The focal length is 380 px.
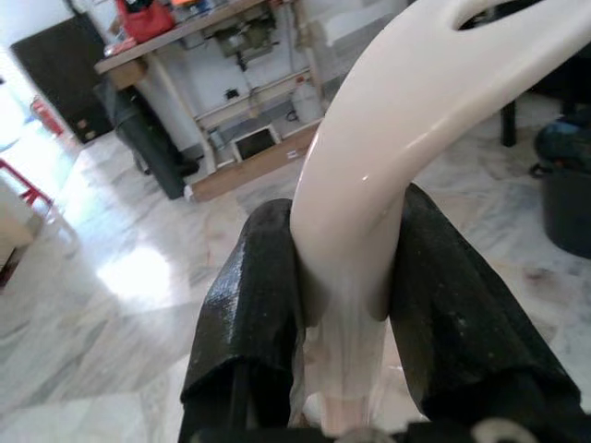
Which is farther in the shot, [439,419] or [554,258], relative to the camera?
[554,258]

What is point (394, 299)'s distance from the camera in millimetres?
75

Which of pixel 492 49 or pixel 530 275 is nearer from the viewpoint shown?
pixel 492 49

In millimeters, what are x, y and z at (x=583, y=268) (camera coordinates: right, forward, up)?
(694, 892, -125)

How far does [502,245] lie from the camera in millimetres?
1006

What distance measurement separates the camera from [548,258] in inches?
36.89

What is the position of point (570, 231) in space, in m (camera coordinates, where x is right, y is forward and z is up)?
(0.672, 0.904, -0.037)

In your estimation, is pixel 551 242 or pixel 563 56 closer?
pixel 563 56

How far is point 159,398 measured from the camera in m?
1.011

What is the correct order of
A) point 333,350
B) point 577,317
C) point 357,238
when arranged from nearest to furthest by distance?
1. point 357,238
2. point 333,350
3. point 577,317

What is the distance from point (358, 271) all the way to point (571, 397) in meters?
0.050

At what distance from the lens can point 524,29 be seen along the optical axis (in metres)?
0.068

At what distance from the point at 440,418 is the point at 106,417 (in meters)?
1.201

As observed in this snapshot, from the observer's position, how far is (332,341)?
3.41 inches

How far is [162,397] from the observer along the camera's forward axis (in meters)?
1.009

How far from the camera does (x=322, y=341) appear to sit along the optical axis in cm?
8.7

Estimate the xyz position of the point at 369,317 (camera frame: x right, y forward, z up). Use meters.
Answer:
(0.016, 0.080, -0.022)

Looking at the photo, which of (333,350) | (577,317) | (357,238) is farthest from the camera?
(577,317)

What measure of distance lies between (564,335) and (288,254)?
97.4 centimetres

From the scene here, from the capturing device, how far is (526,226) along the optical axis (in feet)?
3.389

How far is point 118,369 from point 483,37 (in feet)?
4.317

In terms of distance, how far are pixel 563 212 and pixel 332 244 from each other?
1.049m

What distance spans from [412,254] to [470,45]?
0.152 ft
